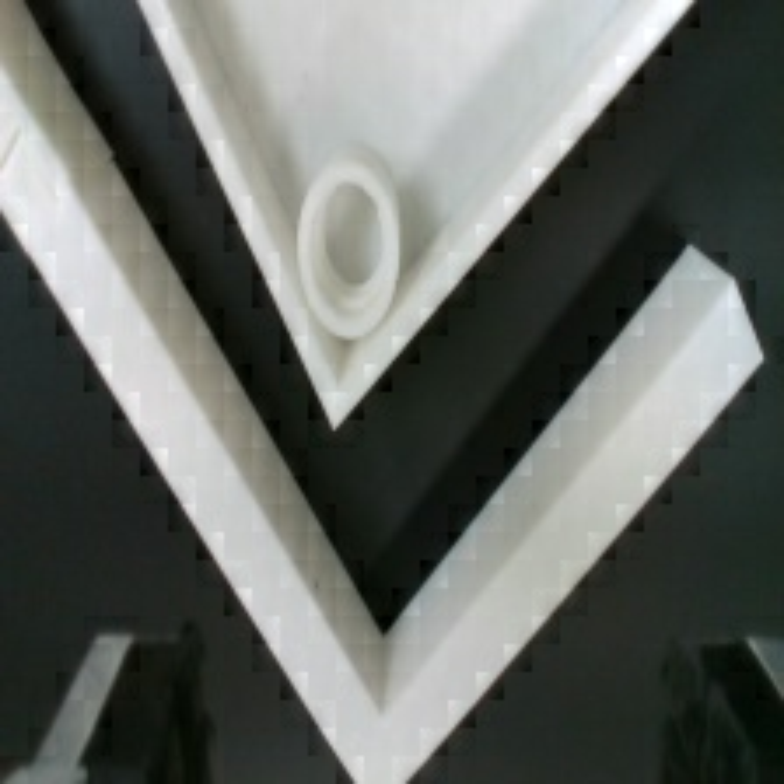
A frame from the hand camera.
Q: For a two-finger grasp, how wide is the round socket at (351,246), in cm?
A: 3.2cm
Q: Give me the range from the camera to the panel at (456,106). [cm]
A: 19.1cm
